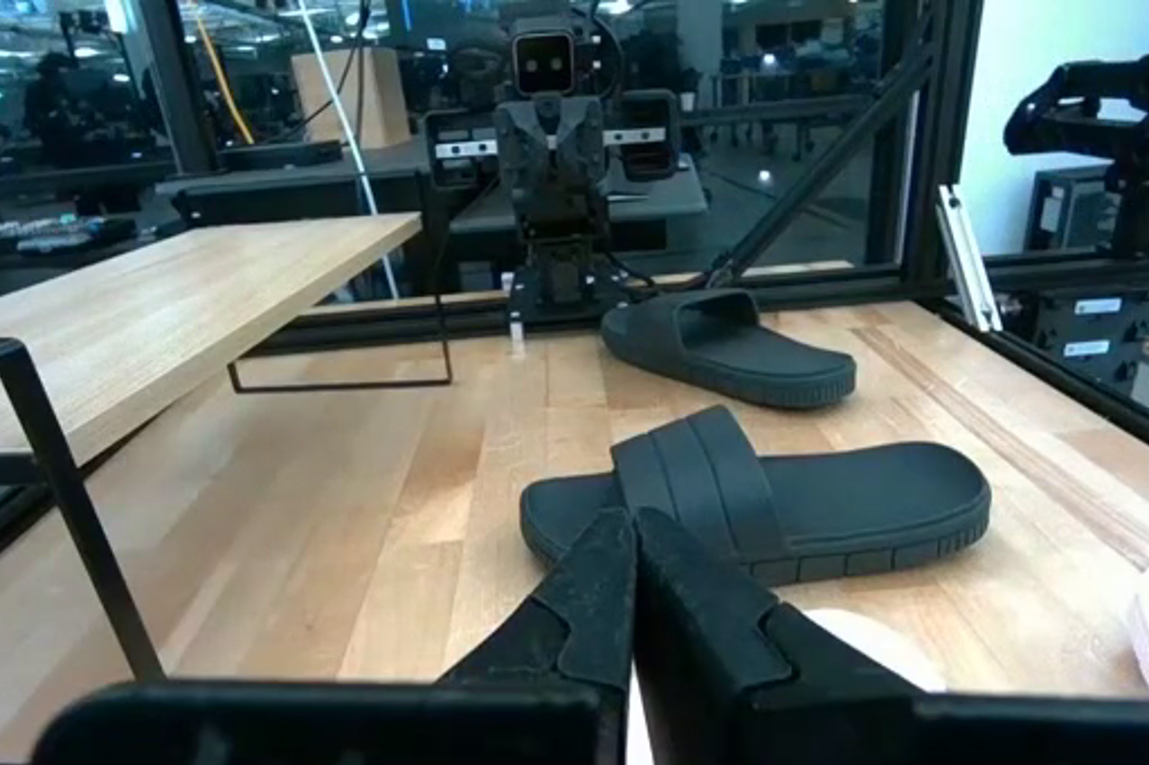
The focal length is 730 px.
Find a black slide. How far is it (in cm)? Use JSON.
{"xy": [824, 516], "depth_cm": 35.5}
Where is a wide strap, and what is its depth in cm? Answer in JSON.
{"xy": [689, 464], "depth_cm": 36.0}
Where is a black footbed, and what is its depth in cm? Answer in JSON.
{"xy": [880, 507], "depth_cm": 35.6}
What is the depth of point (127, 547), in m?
0.438
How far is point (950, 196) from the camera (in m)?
0.685
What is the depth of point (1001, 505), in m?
0.395
